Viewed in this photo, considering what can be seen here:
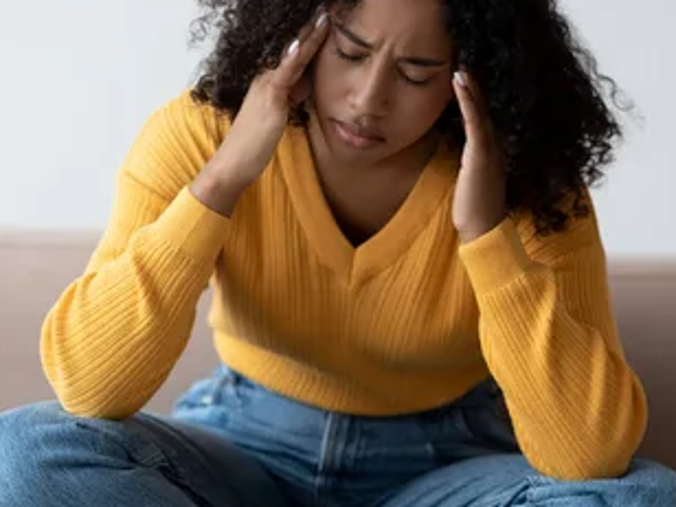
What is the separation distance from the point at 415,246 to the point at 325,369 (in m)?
0.18

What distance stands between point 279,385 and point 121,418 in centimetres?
23

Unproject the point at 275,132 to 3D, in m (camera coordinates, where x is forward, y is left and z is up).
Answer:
(2.00, 0.07, 0.13)

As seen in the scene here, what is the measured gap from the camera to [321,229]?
2.09 m

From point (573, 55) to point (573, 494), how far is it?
52 centimetres

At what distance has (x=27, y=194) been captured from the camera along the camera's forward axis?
3236 mm

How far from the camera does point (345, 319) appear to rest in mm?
2112

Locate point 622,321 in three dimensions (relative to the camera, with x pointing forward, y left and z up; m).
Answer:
(2.44, -0.38, -0.09)

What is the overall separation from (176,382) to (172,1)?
91cm

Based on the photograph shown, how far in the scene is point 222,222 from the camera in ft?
6.61

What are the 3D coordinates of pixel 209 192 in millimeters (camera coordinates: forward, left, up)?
(2015, 142, 68)

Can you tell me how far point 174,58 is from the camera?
3.17 m

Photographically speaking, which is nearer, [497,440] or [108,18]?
[497,440]

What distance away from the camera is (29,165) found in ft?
10.6

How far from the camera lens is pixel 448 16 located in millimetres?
1972

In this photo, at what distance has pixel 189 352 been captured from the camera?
2480 mm

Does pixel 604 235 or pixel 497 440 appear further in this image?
pixel 604 235

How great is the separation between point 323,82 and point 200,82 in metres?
0.19

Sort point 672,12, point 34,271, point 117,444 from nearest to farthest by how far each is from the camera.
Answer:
point 117,444 < point 34,271 < point 672,12

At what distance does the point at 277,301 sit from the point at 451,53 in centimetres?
36

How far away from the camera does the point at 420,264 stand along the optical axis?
6.92 feet

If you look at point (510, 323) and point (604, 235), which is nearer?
point (510, 323)

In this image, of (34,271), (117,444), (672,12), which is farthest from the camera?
(672,12)
